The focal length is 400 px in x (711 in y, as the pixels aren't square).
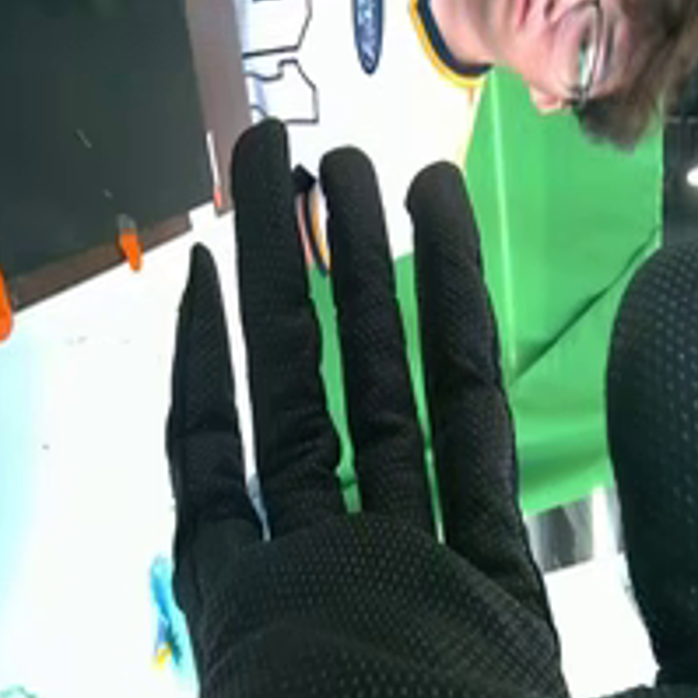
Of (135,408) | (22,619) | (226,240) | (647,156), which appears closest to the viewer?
(22,619)

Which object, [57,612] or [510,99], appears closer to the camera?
[57,612]

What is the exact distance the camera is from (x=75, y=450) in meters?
0.174

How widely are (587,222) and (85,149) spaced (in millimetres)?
1575

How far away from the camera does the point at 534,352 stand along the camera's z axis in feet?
4.951

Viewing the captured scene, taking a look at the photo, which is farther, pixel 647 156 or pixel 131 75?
pixel 647 156

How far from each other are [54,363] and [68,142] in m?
0.061

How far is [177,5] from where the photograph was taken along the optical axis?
0.307 m

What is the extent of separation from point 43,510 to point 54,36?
0.122m

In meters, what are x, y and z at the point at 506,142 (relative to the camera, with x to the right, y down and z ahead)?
(0.558, -0.412, 1.384)

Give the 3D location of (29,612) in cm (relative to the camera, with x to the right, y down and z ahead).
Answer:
(-11.8, 5.5, 14.8)

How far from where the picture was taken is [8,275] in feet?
0.502

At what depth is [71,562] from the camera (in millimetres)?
167

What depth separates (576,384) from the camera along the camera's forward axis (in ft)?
4.937

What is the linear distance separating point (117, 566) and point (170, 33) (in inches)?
8.44

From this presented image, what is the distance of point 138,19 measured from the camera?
0.832 feet

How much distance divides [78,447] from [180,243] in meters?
0.118

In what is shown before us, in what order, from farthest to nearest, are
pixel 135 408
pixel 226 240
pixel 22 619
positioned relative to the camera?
pixel 226 240 > pixel 135 408 > pixel 22 619

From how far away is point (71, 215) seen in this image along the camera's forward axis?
18.4cm

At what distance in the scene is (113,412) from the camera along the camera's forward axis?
0.198 metres

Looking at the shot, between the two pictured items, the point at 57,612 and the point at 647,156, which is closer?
the point at 57,612

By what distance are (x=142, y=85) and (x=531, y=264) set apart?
1451 mm

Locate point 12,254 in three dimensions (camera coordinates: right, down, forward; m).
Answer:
(-0.130, -0.021, 0.155)
